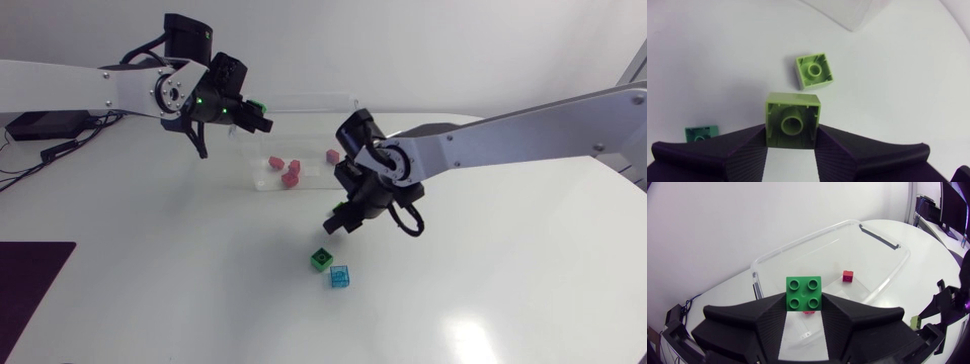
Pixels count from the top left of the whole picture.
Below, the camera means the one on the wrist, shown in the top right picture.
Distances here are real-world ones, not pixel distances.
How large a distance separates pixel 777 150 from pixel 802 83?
0.072 metres

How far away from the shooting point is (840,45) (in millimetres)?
192

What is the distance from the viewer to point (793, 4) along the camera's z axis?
19.3 centimetres

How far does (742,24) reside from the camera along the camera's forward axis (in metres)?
0.174

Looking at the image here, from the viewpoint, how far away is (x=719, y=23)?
0.168 meters

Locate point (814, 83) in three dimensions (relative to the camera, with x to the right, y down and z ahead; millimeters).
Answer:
(6, -7, 161)

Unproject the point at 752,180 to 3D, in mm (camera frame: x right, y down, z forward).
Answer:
(-26, 45, 67)

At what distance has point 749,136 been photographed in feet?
0.219

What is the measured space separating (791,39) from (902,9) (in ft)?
0.770

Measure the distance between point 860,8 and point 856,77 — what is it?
0.115m

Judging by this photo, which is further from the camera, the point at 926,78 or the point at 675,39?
the point at 926,78

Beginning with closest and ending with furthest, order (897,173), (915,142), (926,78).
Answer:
(897,173)
(915,142)
(926,78)

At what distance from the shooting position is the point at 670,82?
141mm

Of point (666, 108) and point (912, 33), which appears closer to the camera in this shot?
point (666, 108)

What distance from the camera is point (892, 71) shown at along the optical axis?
7.87 inches

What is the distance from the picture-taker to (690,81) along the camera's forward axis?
148 mm

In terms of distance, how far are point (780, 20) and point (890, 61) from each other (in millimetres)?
160
